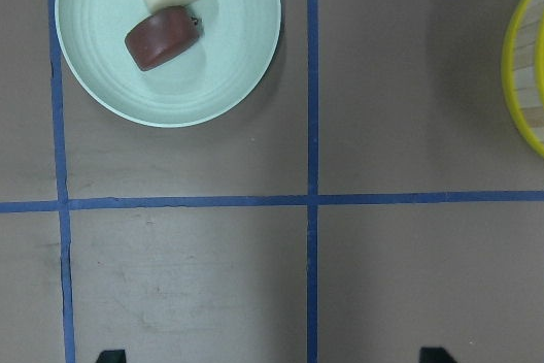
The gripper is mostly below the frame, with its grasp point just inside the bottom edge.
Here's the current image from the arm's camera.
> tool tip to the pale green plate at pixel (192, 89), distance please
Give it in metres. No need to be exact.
Distance is 0.33 m.
